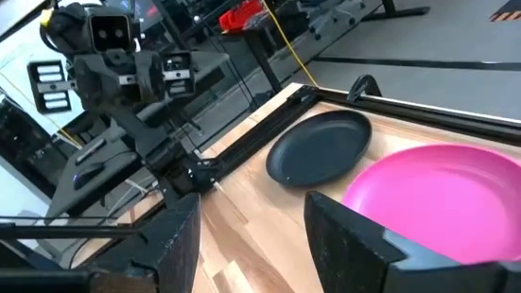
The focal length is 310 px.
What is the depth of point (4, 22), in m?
2.918
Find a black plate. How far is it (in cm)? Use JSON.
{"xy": [318, 150], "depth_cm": 57.0}
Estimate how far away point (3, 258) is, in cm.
58.2
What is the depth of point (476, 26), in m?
2.147
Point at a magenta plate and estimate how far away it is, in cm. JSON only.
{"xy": [438, 191], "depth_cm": 38.1}
